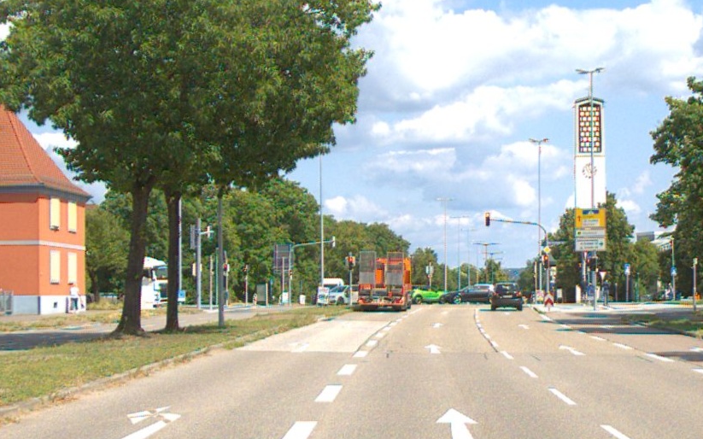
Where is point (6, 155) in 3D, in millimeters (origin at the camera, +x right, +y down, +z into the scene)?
(-18077, -3183, 74152)

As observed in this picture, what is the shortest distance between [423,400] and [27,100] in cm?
2187

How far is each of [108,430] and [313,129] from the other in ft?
97.9

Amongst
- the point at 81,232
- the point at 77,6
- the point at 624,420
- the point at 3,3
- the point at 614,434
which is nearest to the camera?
the point at 614,434

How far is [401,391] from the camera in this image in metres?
20.7

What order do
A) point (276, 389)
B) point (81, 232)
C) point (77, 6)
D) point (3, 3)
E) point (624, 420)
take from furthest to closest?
point (81, 232), point (3, 3), point (77, 6), point (276, 389), point (624, 420)

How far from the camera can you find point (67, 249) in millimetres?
76825

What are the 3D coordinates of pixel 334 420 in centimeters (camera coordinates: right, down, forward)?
(-20, 226, 1618)

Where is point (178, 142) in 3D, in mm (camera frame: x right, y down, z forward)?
(-4293, -1816, 34759)

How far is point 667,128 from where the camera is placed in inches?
2289

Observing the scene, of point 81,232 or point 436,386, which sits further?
point 81,232

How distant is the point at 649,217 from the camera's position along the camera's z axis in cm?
7020

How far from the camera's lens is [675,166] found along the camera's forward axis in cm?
6032

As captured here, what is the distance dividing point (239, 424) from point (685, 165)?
44.2 metres

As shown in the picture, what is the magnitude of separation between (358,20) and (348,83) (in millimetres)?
4076

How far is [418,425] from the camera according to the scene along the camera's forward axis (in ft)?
50.8

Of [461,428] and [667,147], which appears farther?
[667,147]

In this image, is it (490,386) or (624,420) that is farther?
(490,386)

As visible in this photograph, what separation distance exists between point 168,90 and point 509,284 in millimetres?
41648

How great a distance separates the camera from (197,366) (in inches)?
1063

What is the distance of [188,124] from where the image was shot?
36.1 m

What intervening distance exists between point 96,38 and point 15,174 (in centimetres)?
3983

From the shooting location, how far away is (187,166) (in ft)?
123
